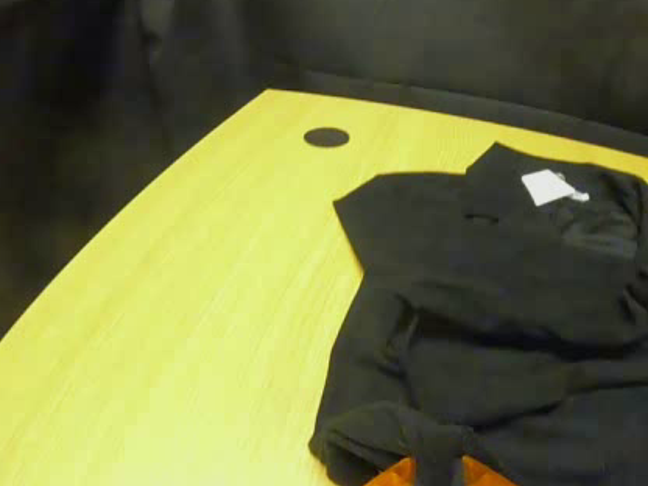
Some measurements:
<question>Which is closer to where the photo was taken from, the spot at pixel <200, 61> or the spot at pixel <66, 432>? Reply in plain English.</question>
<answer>Between the spot at pixel <200, 61> and the spot at pixel <66, 432>, the one more in the foreground is the spot at pixel <66, 432>.</answer>
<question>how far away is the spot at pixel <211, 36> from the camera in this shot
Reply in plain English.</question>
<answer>The spot at pixel <211, 36> has a depth from the camera of 81.8 cm.</answer>
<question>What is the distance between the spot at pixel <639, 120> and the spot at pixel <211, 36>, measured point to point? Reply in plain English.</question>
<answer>The segment joining the spot at pixel <639, 120> and the spot at pixel <211, 36> has a length of 76.9 cm.</answer>
